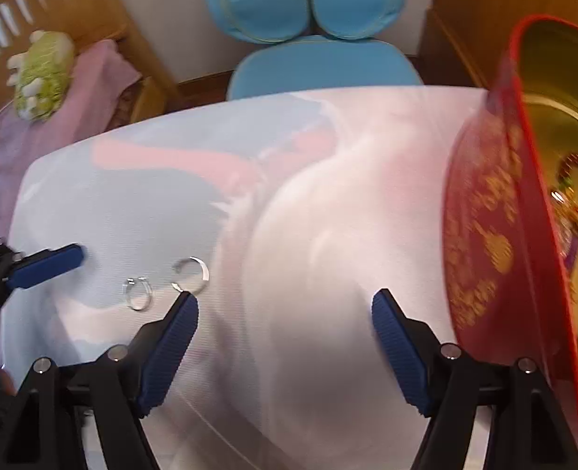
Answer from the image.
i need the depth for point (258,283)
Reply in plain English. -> Close to 0.150 meters.
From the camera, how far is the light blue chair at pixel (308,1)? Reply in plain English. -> 0.497 meters from the camera.
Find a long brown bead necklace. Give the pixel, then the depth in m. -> I'd need a view that shows the long brown bead necklace, and this one doesn't.
